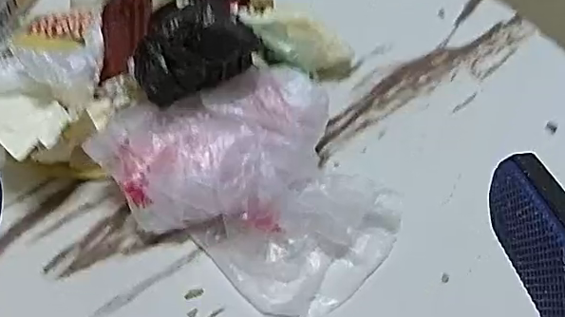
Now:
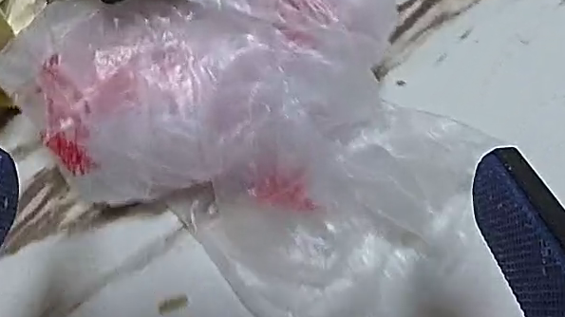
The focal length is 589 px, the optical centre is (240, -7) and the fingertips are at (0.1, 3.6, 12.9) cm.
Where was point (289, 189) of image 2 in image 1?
[265, 216]
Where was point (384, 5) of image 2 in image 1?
[320, 111]
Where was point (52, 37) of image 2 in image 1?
[126, 127]
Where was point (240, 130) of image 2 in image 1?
[237, 181]
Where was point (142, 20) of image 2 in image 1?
[179, 119]
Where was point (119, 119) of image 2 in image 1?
[166, 174]
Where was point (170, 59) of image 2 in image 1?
[196, 141]
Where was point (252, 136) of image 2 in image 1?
[244, 184]
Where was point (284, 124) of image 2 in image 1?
[262, 178]
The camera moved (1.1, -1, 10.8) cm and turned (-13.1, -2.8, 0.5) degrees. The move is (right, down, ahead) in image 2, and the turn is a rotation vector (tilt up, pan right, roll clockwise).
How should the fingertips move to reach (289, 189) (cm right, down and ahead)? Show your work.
Same point in image 1: (265, 216)
Lens distortion: too large to triangulate
Depth by eye ≈ 15.4 cm
Right of the camera ≈ 1.3 cm
Down from the camera ≈ 5.4 cm
Offset = (right, down, depth) − fingertips = (1.3, 5.4, 15.4) − (0.1, 3.6, 12.9) = (1.2, 1.8, 2.5) cm
Between the fingers? no
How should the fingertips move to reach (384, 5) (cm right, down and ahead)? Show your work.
Same point in image 1: (320, 111)
Lens distortion: small
With the camera's turn undone = (320, 111) rotated by (13.1, 2.8, -0.5) degrees = (348, -26)
Shift in x = 348 − 384 = -36 px
Pixels from centre = 348 − 240 = 108 px
Depth = (focal length × move right − pixels from centre × move ahead) / shift = (589 × 1.1 − 108 × 10.8) / (-36) = (647.9 − 1166.4) / (-36) = -518.5 / (-36) = 14.4 cm
Right of the camera = (x − centre x) × depth / focal length = (384 − 240) × 14.4 / 589 = 3.5 cm
Down from the camera = (y − centre y) × depth / focal length = (5 − (-7)) × 14.4 / 589 = 0.3 cm
Offset = (right, down, depth) − fingertips = (3.5, 0.3, 14.4) − (0.1, 3.6, 12.9) = (3.4, -3.3, 1.5) cm
Between the fingers? no
